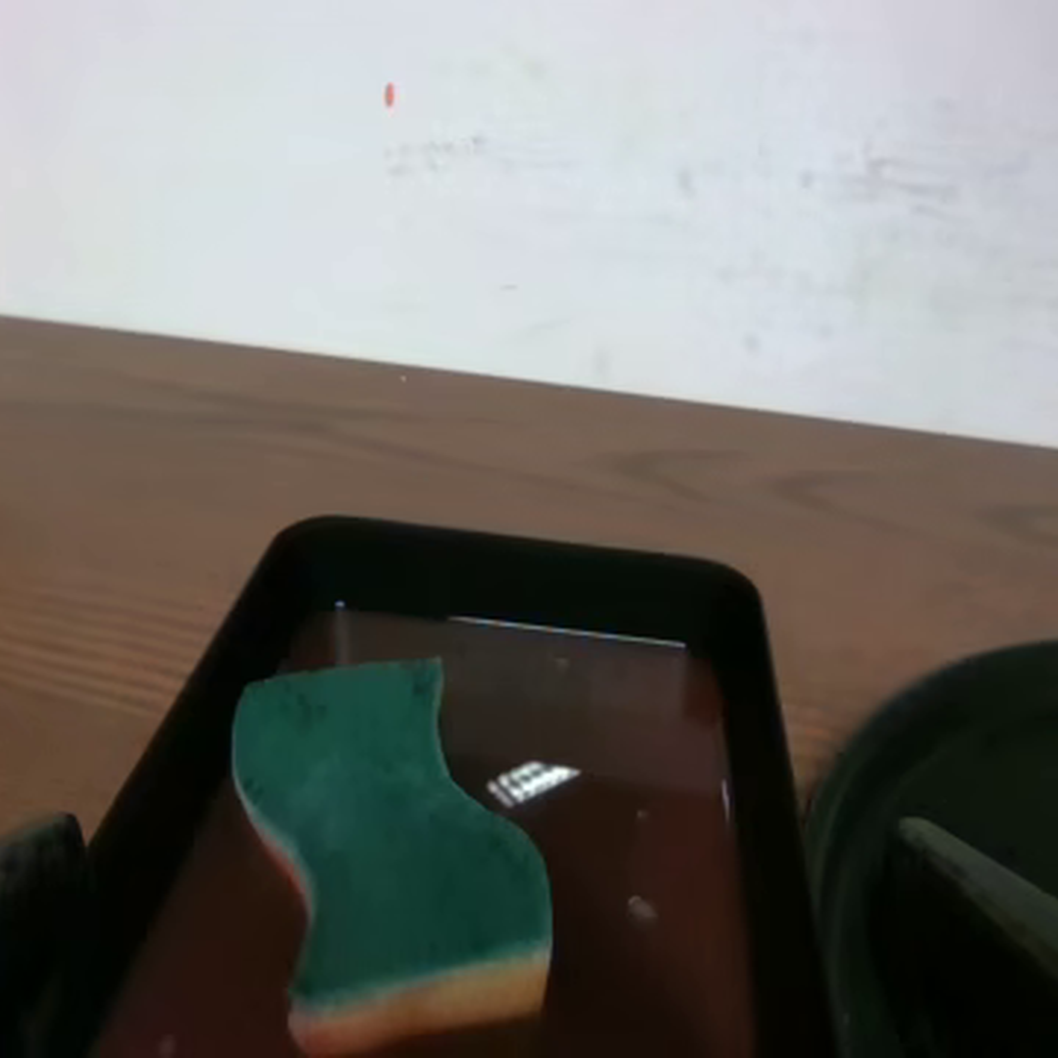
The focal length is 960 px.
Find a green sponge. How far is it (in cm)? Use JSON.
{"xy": [412, 868], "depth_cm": 25.9}
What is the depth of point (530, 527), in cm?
47.2
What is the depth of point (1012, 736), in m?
0.353
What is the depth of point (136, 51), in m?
0.551
